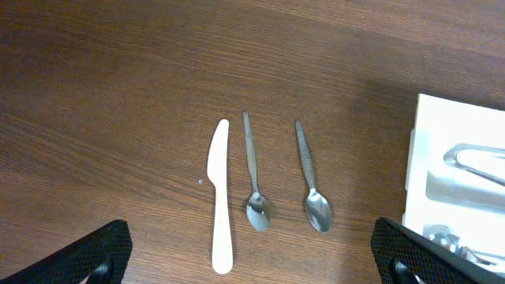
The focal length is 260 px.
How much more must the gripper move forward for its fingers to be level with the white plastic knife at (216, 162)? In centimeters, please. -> Looks like 19.2 centimeters.
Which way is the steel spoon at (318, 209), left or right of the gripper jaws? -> Right.
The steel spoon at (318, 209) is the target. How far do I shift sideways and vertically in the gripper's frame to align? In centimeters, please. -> To line the gripper up with the steel spoon at (318, 209) in its own frame, it should move 7.6 centimeters right and 12.8 centimeters down.
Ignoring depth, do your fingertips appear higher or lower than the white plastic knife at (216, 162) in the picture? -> In the picture, the fingertips appear lower than the white plastic knife at (216, 162).
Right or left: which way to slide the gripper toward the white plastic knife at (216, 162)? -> Left for the white plastic knife at (216, 162).
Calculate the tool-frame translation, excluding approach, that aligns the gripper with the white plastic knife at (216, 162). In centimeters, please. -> The gripper should go 4.3 centimeters left and 8.3 centimeters down.
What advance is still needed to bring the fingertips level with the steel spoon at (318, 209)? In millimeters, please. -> 161 millimeters forward.
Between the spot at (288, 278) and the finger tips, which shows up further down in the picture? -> In the picture, the spot at (288, 278) appears further down.
